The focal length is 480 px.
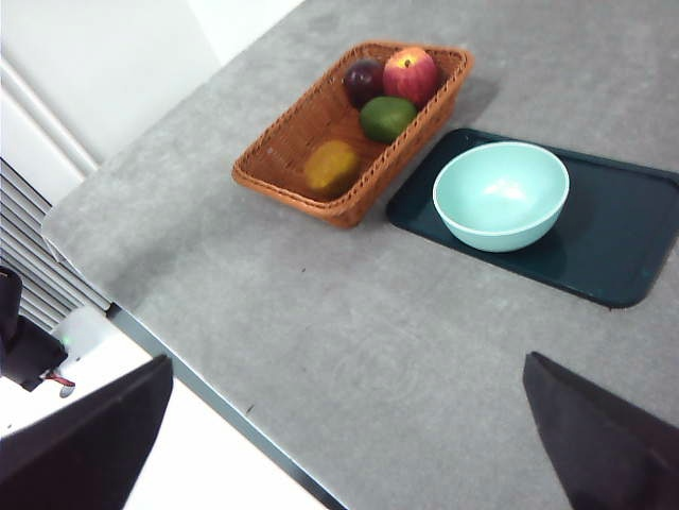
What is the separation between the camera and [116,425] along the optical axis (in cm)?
9.8

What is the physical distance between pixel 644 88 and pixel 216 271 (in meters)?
0.541

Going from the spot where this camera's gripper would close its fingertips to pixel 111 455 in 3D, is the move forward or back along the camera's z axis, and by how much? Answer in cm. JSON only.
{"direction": "back", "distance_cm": 2.6}

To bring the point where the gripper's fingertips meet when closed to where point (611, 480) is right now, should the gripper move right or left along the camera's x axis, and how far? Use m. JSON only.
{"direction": "right", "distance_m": 0.048}

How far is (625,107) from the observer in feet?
1.782

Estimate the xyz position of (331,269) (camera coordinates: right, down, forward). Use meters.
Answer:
(-0.018, 0.017, 0.525)

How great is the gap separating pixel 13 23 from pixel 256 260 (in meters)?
1.106

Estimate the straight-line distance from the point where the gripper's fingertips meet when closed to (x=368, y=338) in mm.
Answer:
338

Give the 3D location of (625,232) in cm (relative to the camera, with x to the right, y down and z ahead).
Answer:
(25.5, -2.0, 44.3)

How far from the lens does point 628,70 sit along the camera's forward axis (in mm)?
578

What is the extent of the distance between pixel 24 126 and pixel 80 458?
4.924 feet

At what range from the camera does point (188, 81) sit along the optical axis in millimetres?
1541

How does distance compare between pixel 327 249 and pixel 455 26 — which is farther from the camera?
pixel 455 26

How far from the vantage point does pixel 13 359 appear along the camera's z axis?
19.92 inches

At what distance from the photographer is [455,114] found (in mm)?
624

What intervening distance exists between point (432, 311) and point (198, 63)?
1.390 meters

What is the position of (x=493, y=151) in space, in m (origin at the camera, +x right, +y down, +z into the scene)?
(0.148, -0.103, 0.486)

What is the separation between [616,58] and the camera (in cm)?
59.6

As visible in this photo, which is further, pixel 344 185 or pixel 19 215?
pixel 19 215

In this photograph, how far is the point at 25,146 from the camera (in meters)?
1.308

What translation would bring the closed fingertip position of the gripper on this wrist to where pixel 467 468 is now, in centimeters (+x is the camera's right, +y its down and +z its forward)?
(8.9, 13.2, 24.0)

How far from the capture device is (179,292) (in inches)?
22.43

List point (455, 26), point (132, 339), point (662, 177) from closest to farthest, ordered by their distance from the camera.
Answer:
point (662, 177), point (132, 339), point (455, 26)

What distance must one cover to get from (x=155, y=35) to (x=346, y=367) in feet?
4.418

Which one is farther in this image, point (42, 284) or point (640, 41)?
point (42, 284)

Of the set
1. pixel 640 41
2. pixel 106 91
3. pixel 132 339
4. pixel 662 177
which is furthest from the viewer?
pixel 106 91

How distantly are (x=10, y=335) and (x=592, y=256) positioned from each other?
0.575 m
